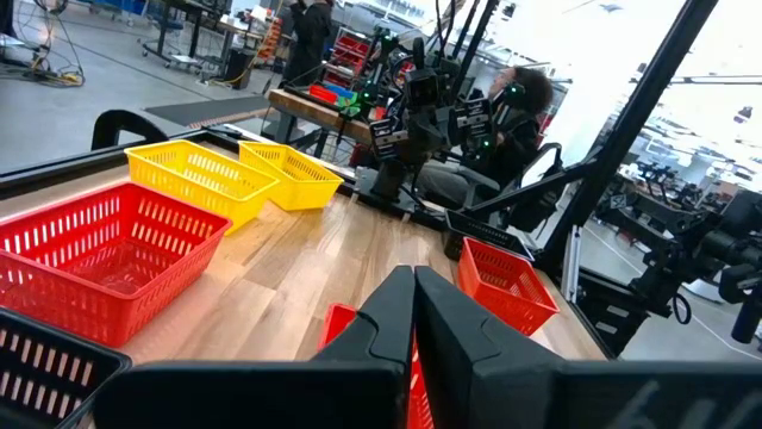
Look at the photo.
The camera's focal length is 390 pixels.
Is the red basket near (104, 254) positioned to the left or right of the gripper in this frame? Left.
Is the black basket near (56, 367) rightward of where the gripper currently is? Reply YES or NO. NO.
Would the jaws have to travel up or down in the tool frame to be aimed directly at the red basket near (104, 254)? Down.
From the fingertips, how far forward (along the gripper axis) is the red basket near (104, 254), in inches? ~9.0 in.
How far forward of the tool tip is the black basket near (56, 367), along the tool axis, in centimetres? ~7.6 cm.
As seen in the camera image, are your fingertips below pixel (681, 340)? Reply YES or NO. NO.
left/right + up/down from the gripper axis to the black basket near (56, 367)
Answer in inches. Left: 7.7 in, then down: 3.8 in.
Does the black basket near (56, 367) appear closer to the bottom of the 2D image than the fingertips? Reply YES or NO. YES.
